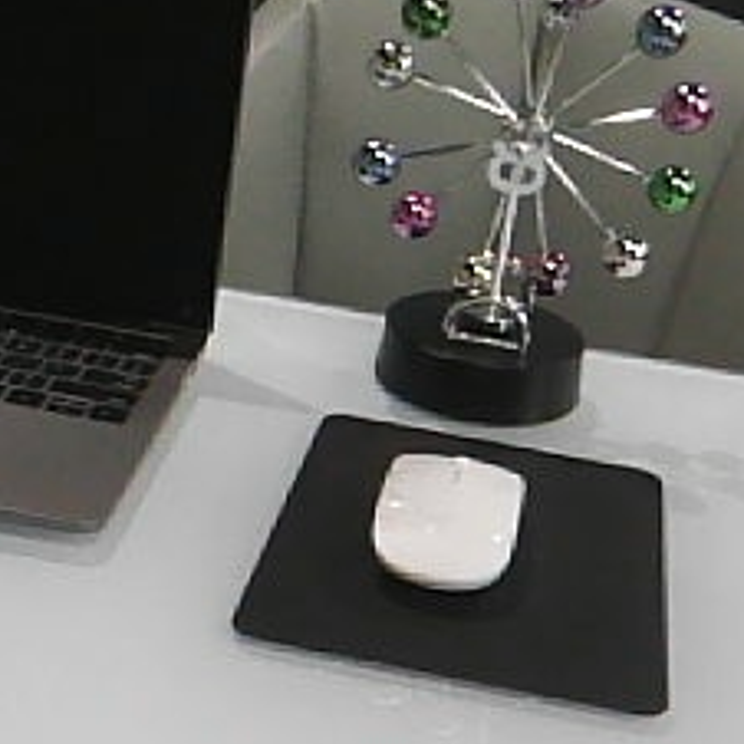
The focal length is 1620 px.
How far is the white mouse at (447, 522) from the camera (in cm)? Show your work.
True size ≈ 5.5 cm
Opposite edges: (377, 509), (513, 534)
Apparent size = √((513 − 377)² + (534 − 509)²) = 138 px
Depth = focal length × true size / apparent size = 1620 × 5.5 / 138 = 64.6 cm
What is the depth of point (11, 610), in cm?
59.4
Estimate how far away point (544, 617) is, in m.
0.636
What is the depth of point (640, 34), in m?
0.756
